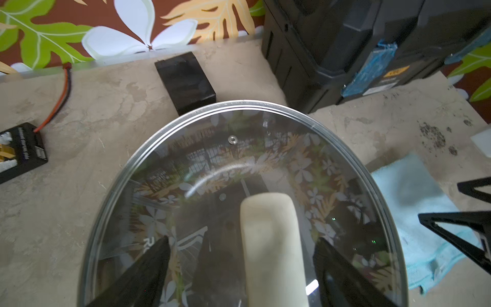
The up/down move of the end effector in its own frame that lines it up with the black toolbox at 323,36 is 111 millimeters up.
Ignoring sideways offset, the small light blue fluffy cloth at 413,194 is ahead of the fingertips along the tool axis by 164 millimeters.
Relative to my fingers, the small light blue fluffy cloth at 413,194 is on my right.
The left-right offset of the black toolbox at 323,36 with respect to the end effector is 101 millimeters to the right.
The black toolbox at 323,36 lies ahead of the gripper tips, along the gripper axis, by 194 millimeters.
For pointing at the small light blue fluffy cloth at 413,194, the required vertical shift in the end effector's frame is down.
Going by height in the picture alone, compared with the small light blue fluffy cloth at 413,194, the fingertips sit lower.
